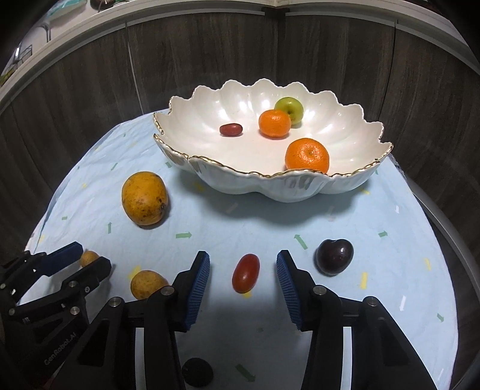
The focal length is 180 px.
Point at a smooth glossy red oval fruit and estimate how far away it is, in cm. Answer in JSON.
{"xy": [245, 274], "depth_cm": 12.0}
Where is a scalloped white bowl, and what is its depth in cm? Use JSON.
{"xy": [245, 163], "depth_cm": 20.9}
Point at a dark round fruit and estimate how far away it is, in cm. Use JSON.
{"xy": [334, 255], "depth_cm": 11.6}
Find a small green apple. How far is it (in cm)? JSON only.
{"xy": [289, 104], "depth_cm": 24.3}
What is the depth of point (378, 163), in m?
0.106
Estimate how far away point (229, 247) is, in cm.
14.7
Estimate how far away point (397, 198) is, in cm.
17.0
